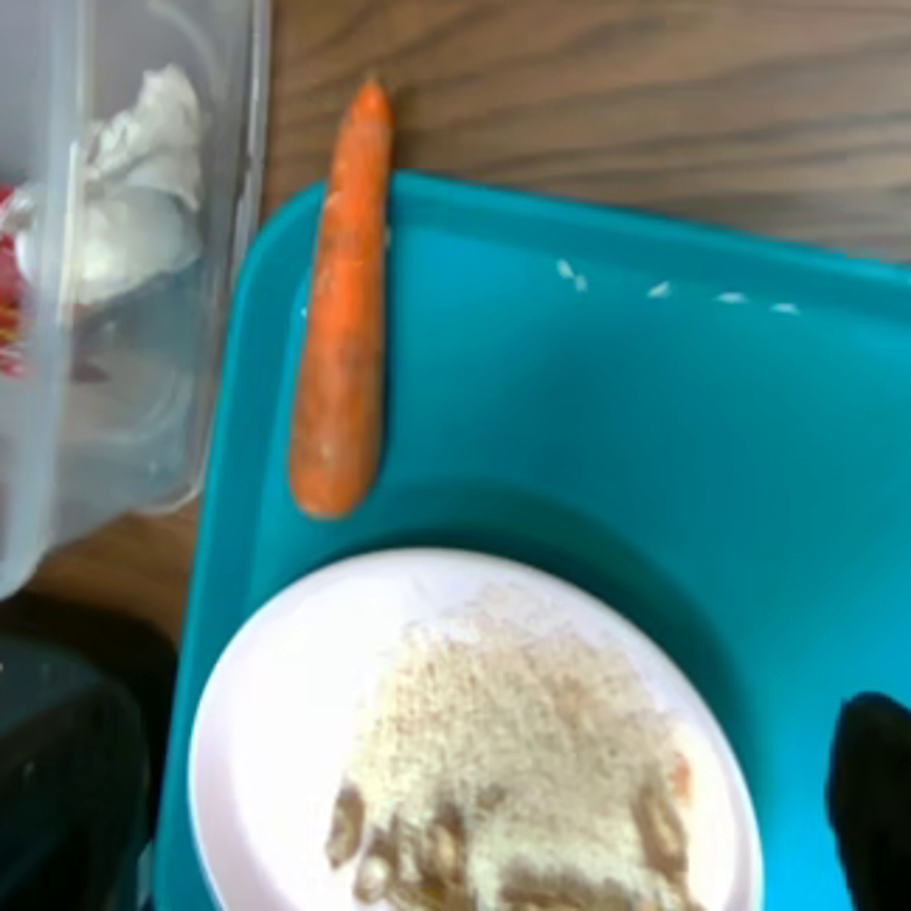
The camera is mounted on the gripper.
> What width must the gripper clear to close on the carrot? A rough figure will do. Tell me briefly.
The width of the carrot is 0.02 m.
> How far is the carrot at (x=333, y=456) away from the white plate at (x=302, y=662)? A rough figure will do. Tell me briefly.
The distance separating the carrot at (x=333, y=456) and the white plate at (x=302, y=662) is roughly 0.08 m.
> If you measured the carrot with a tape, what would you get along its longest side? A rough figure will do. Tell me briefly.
The real-world length of the carrot comes to approximately 0.12 m.
